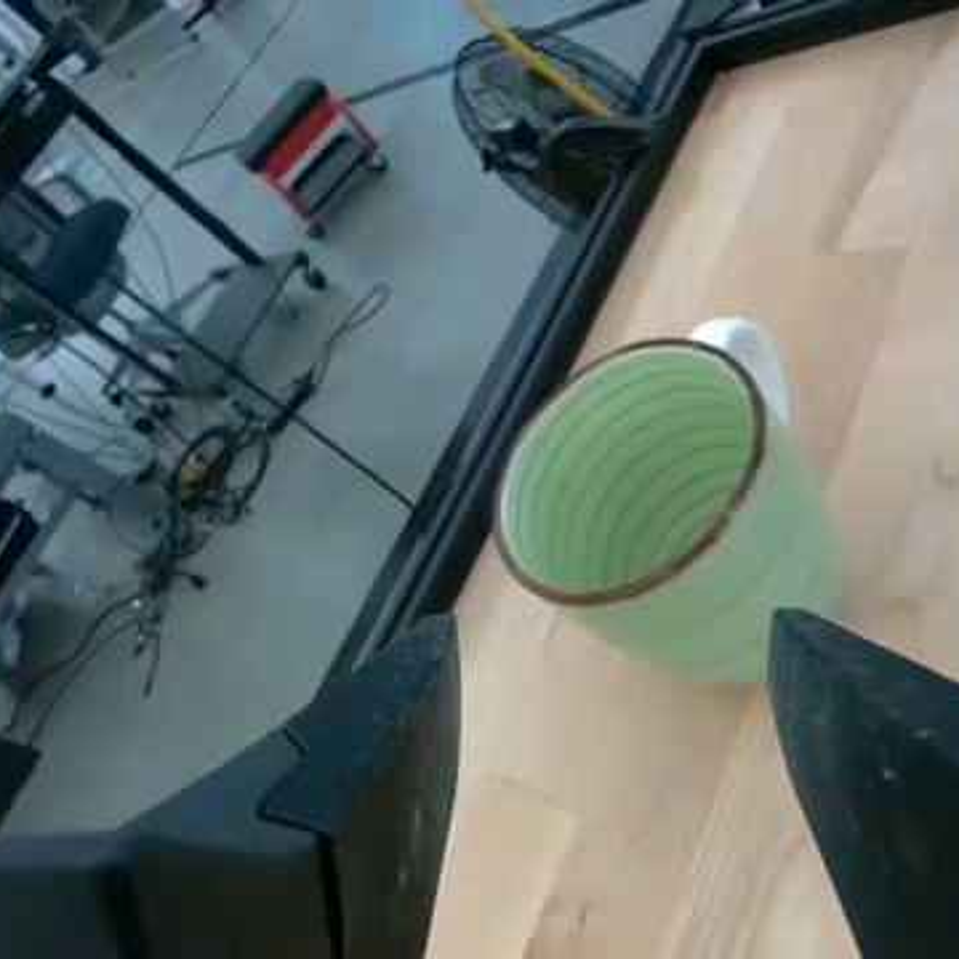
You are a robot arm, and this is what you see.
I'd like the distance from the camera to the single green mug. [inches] about 11.9 in
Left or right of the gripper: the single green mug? right
